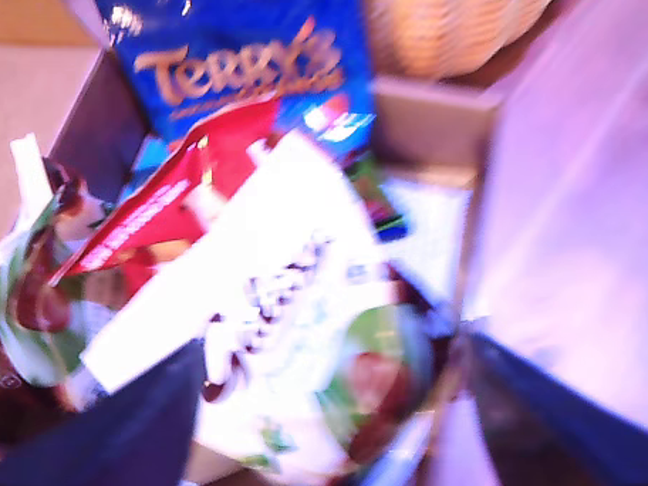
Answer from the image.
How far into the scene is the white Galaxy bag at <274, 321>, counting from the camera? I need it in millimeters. 245 mm
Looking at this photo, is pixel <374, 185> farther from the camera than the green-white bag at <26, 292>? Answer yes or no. Yes
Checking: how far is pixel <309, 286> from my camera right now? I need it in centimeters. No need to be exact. 25 cm
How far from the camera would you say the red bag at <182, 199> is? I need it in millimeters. 274 mm
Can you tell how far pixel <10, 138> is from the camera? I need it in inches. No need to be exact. 13 in
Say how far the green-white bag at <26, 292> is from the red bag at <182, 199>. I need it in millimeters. 72 mm
